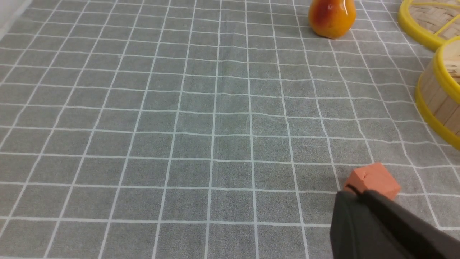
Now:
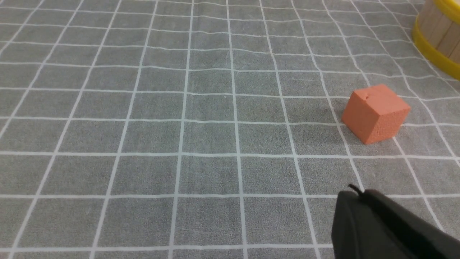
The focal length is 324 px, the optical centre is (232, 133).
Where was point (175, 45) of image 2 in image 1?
[203, 109]
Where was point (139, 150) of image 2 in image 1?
[175, 218]
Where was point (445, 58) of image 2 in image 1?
[441, 125]
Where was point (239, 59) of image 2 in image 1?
[257, 124]
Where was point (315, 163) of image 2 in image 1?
[319, 232]
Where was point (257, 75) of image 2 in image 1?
[272, 140]
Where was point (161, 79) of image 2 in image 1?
[191, 145]
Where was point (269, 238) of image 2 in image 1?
out of view
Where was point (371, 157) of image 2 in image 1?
hidden
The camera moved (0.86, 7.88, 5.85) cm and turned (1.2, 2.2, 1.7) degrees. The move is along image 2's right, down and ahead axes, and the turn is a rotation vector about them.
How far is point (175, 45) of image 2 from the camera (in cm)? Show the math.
Match in image 1: (203, 109)
Lens distortion: small
With the camera's turn undone = (203, 109) rotated by (-1.2, -2.2, -1.7) degrees = (190, 117)
Disparity in y = 117 − 45 = 72 px
Pixels from centre = 117 − 133 = -16 px
Depth = (focal length × move down − pixels from centre × move ahead) ÷ disparity = (324 × 7.88 − (-16) × 5.85) ÷ 72 = (2553.12 − (-93.6)) ÷ 72 = 2646.72 ÷ 72 = 36.8 cm
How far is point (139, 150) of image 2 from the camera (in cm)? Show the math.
Match in image 1: (175, 218)
Lens distortion: small
With the camera's turn undone = (175, 218) rotated by (-1.2, -2.2, -1.7) degrees = (164, 228)
Disparity in y = 228 − 150 = 78 px
Pixels from centre = 228 − 133 = 95 px
Depth = (focal length × move down − pixels from centre × move ahead) ÷ disparity = (324 × 7.88 − 95 × 5.85) ÷ 78 = (2553.12 − 555.75) ÷ 78 = 1997.37 ÷ 78 = 25.6 cm
